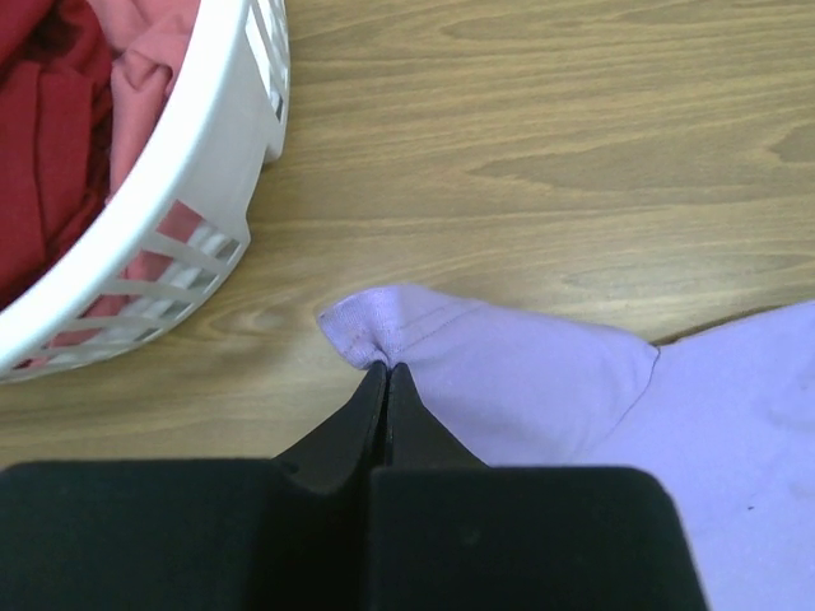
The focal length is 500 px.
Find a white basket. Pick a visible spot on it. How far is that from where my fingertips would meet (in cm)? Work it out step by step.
Where the fingertips would meet: at (389, 374), depth ≈ 14.9 cm
White basket: at (242, 107), depth ≈ 20.8 cm
Forward = object depth - fingertip depth = 20.8 - 14.9 = 5.9 cm
Right of the fingertips ≈ -6.4 cm
Down from the fingertips ≈ -10.5 cm
Total distance = √(forward² + right² + down²) = √(5.9² + (-6.4)² + (-10.5)²) = 13.6 cm
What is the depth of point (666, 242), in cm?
30.4
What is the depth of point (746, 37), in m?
0.315
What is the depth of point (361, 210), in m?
0.305
